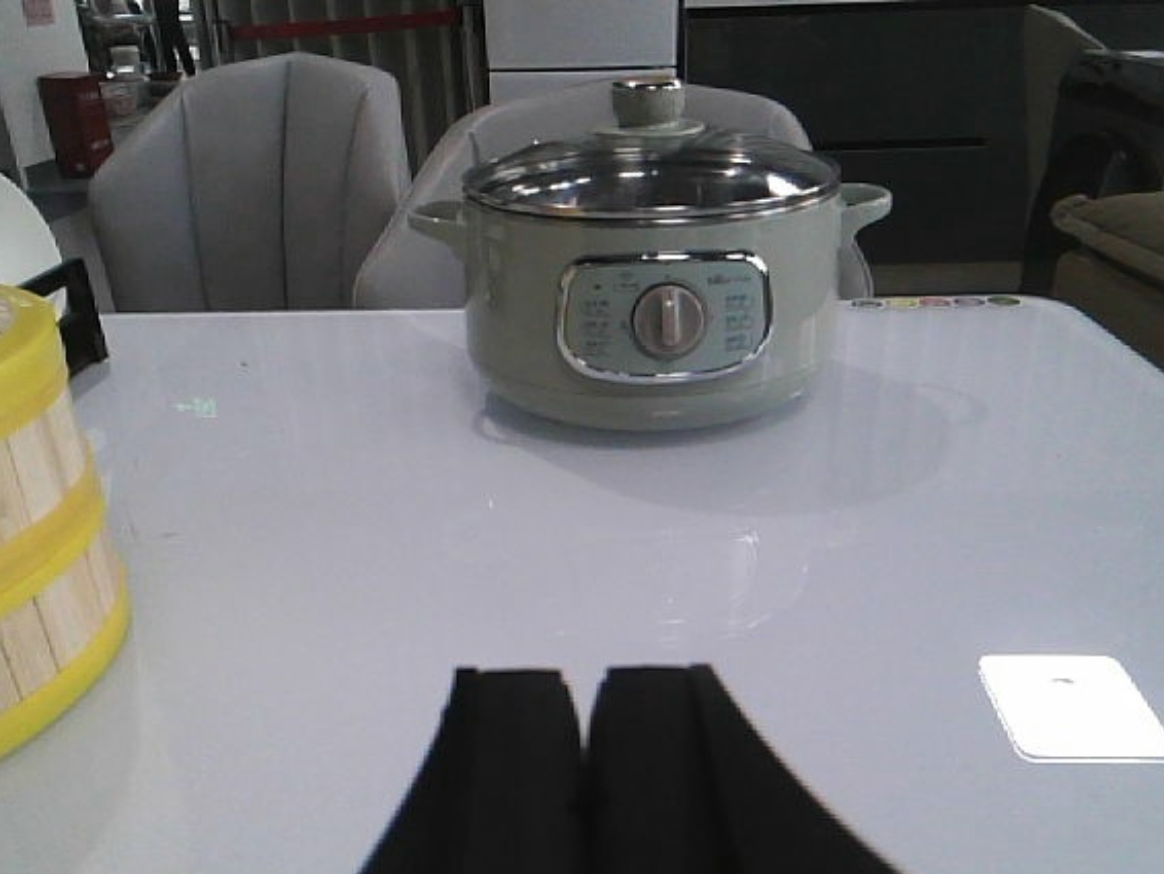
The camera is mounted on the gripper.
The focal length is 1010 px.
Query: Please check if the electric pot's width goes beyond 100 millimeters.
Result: yes
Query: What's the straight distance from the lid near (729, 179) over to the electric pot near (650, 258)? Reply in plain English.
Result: Around 86 millimeters.
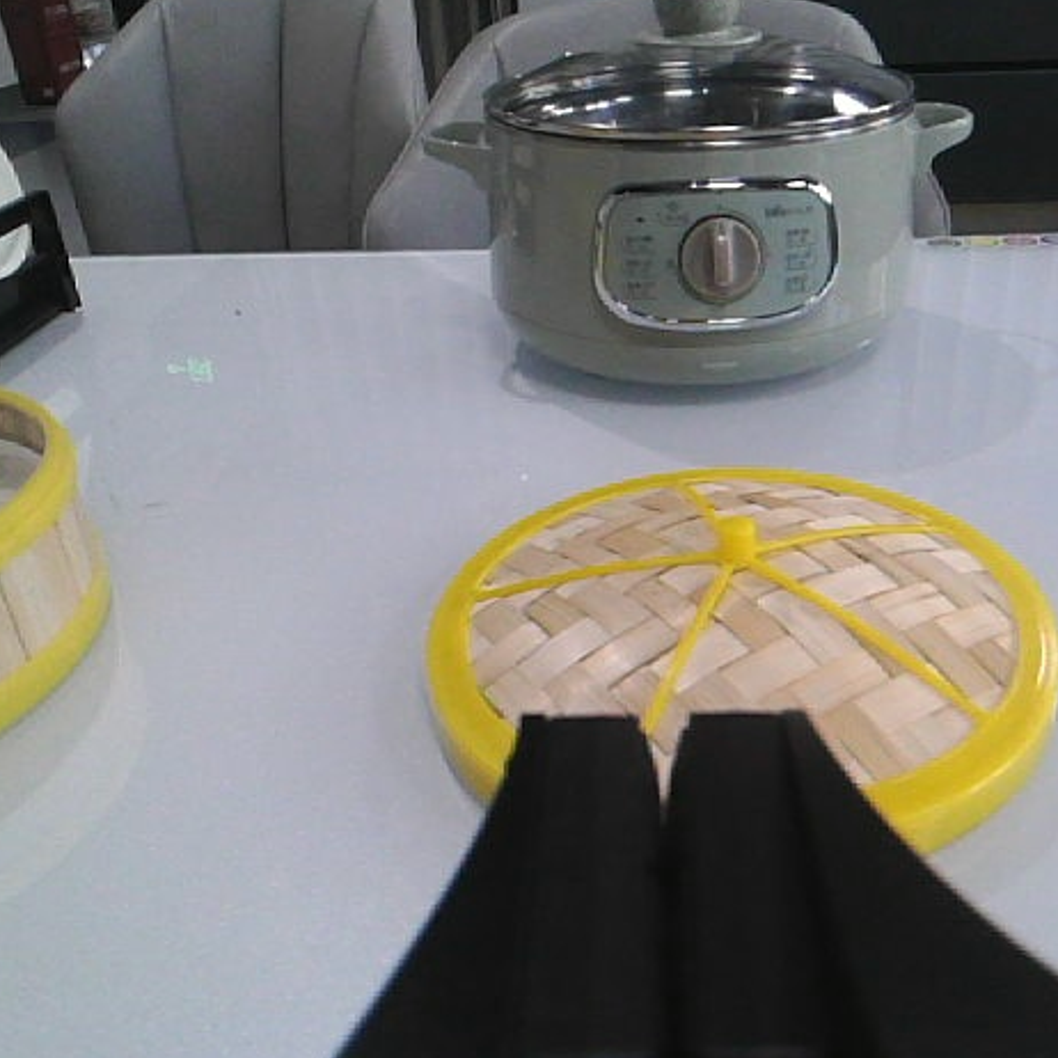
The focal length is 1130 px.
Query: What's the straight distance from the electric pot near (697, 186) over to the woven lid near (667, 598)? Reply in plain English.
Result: Around 241 millimeters.
